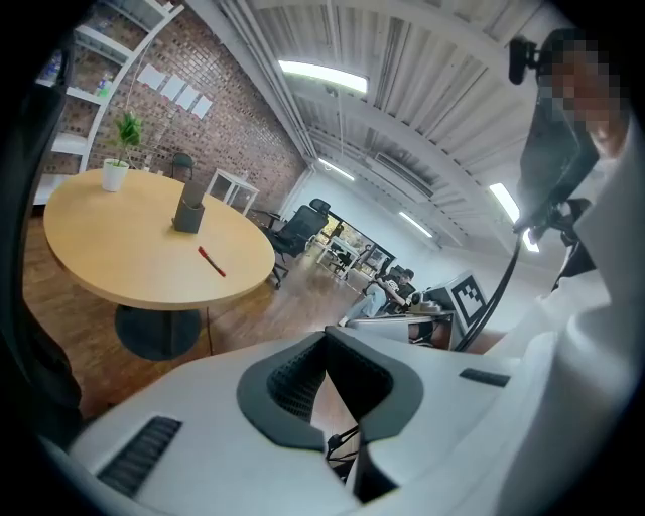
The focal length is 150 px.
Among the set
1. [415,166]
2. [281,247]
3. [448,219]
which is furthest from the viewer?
[448,219]

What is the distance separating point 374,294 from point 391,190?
12.189 feet

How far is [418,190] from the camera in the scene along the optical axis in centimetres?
262.9

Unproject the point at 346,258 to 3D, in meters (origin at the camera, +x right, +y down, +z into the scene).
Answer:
(0.603, 0.059, 4.031)

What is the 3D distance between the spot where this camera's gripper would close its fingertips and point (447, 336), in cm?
14.4

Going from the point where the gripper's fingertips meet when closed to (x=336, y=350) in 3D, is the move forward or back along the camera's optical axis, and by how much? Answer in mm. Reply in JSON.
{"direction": "back", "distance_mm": 22}

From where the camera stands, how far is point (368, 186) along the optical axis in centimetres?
449.9

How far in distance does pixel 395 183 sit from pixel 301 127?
2.525 metres

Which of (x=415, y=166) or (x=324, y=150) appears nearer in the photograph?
(x=415, y=166)

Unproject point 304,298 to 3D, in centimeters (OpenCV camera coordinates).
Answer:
(-25.0, 56.8, 197.3)

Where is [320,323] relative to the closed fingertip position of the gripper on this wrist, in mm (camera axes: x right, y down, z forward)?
(-39, 733, 1591)

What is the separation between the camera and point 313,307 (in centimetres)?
190.4

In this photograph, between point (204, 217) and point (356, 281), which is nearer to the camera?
point (204, 217)

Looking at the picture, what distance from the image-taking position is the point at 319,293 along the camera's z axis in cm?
237.1

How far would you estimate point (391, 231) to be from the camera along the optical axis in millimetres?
4567

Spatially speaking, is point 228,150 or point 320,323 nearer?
point 320,323

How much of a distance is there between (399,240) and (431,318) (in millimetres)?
5002

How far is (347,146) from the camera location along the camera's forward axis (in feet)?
9.614

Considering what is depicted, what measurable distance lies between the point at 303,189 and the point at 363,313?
4462mm

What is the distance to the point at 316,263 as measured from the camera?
369.4 cm

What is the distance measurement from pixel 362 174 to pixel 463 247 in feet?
11.988

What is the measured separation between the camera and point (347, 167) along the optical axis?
4.334 m

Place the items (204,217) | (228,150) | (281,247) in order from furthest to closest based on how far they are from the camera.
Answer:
(228,150) > (281,247) > (204,217)

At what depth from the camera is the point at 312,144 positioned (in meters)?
3.616

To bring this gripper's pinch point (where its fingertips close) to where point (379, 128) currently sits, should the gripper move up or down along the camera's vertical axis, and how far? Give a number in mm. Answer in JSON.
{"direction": "up", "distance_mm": 1981}

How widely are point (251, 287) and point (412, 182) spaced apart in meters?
3.294

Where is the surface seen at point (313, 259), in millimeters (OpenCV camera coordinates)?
(-248, 82, 3869)
